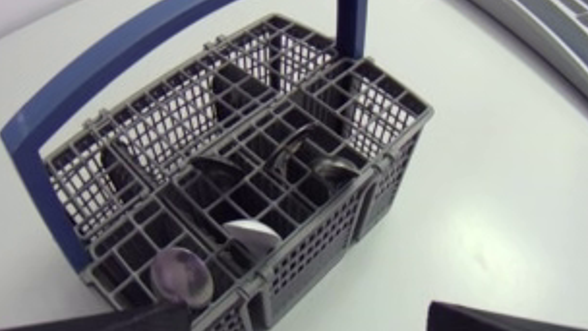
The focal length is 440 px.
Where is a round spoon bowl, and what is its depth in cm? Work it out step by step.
Position in the image: (182, 279)
Endpoints: (152, 269), (212, 284)
Apparent span = sqrt((212 - 152)**2 + (284 - 269)**2) = 62 px
Actual span ~ 2.7 cm
Distance = focal length * actual span / apparent span = 440 * 2.7 / 62 = 19.2 cm
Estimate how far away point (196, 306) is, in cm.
19.2
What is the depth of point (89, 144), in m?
0.25
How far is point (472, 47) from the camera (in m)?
0.50
